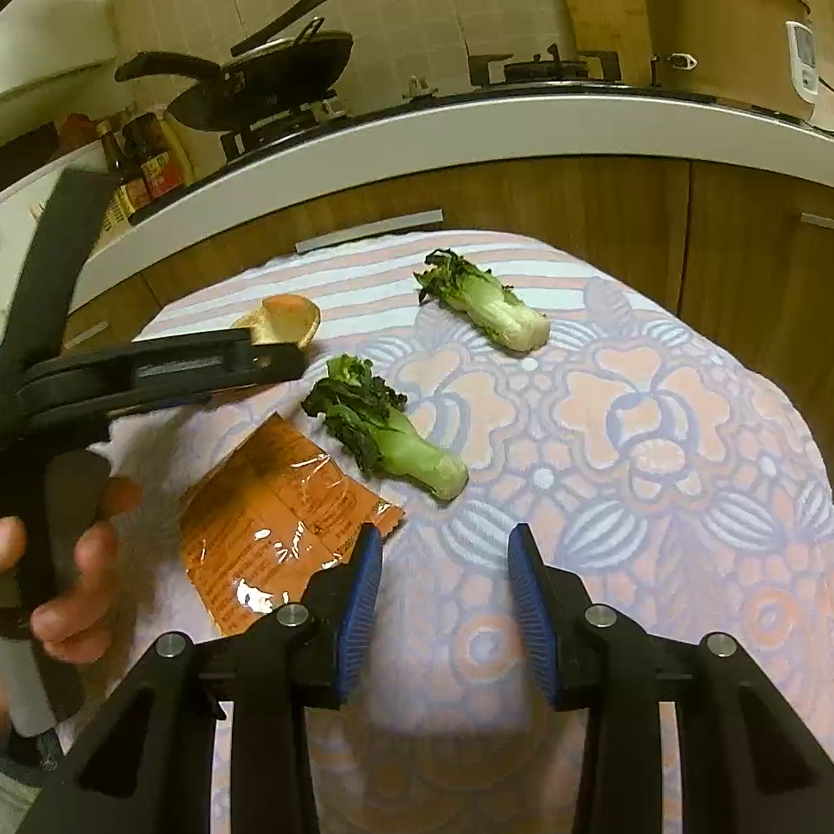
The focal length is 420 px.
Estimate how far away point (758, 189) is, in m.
0.25
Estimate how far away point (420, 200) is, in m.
0.32
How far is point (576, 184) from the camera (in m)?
0.29
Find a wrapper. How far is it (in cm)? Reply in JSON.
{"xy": [274, 517], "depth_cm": 15.0}
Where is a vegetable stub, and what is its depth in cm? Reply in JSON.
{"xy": [382, 431], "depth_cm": 16.1}
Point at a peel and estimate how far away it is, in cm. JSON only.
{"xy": [289, 317], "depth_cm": 22.0}
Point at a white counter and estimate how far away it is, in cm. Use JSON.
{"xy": [517, 129], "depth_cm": 25.1}
